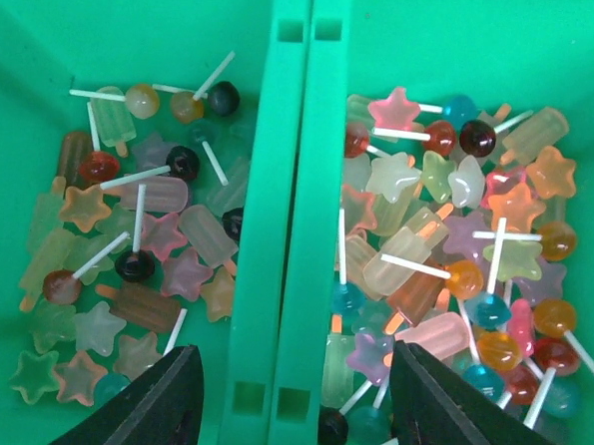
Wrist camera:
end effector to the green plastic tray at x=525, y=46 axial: 7.4 cm
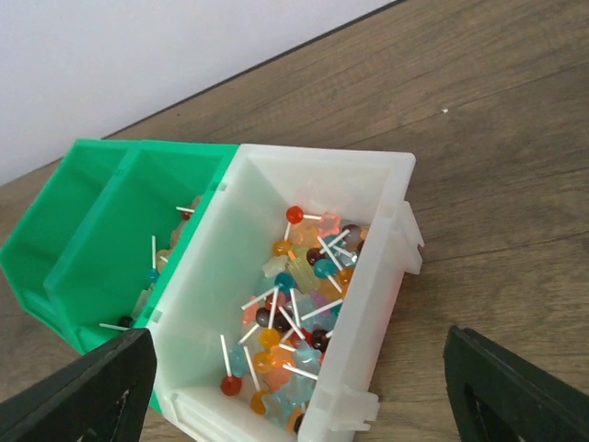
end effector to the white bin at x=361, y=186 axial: 13.0 cm
